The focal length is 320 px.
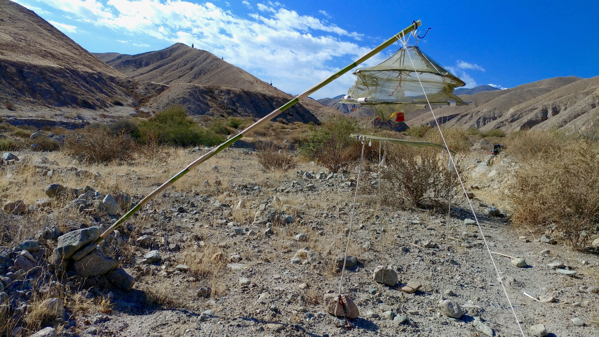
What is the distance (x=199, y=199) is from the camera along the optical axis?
19.2 feet

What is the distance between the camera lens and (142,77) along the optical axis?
6494cm

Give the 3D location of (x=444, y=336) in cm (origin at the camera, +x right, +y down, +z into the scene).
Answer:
(114, 131, 253)

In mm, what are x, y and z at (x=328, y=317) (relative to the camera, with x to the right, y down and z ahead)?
(237, 1231, 2674)

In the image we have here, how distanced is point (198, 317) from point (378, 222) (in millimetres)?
3559

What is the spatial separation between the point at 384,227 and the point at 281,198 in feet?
6.97

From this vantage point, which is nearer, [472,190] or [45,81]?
[472,190]

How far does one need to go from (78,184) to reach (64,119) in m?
19.9

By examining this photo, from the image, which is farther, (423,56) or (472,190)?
(472,190)

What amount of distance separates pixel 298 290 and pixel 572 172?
15.1 ft

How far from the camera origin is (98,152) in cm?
838

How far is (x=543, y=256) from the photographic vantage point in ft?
13.8

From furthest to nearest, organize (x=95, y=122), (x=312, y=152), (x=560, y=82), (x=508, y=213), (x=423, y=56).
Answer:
(x=560, y=82) → (x=95, y=122) → (x=312, y=152) → (x=508, y=213) → (x=423, y=56)

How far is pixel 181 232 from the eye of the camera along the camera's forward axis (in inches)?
170

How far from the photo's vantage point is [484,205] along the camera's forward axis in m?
6.56

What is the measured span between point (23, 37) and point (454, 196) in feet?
153

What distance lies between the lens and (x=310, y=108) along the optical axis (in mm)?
58281

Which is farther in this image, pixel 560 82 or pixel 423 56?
pixel 560 82

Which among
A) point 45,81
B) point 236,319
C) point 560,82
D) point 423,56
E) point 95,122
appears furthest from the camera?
point 560,82

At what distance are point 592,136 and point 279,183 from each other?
8034 millimetres

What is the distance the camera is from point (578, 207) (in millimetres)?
4457

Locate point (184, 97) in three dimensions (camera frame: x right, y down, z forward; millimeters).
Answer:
(-13428, -8342, 37812)

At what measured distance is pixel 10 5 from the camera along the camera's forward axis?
43.8m
